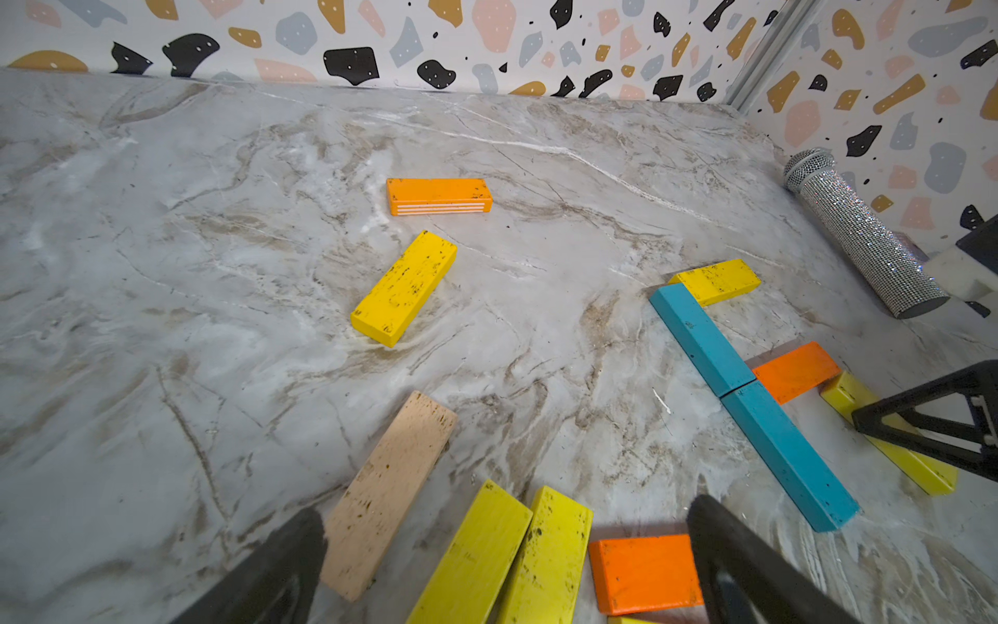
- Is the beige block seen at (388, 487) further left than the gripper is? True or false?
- true
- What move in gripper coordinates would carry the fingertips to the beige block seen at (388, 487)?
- left 51 mm; down 54 mm; forward 56 mm
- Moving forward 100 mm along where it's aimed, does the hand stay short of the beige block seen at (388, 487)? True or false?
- false
